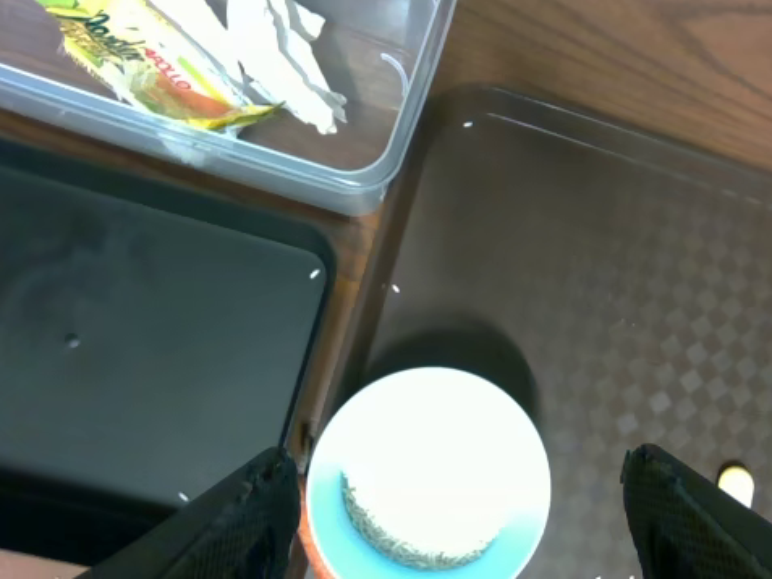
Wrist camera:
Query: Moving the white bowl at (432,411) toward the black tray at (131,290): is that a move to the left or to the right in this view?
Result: left
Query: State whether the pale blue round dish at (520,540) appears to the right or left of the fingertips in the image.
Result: right
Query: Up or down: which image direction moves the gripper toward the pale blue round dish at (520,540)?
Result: down
